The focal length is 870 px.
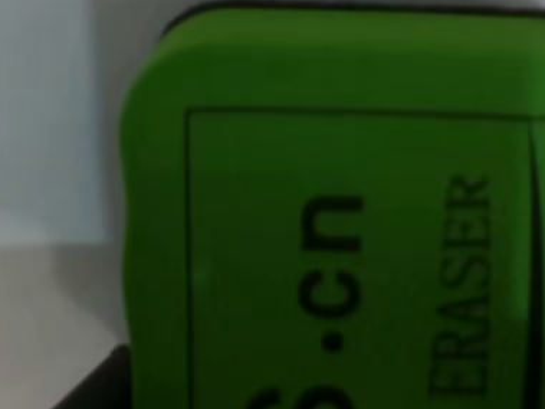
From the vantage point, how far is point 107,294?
143mm

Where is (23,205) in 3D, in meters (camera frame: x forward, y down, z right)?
(0.136, 0.000, -0.037)

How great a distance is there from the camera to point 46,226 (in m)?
0.138

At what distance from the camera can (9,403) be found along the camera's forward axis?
152mm

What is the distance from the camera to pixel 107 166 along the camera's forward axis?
0.133 metres

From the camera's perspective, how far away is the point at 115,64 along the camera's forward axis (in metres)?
0.126

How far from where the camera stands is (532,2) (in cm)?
12.2

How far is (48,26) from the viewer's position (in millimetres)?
127

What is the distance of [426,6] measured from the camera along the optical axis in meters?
0.120

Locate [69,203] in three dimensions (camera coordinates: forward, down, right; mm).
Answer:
(136, 0, -31)

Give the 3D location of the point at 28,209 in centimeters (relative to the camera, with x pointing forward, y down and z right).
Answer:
(13.6, 0.1, -3.7)

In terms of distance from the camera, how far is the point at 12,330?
0.479 ft
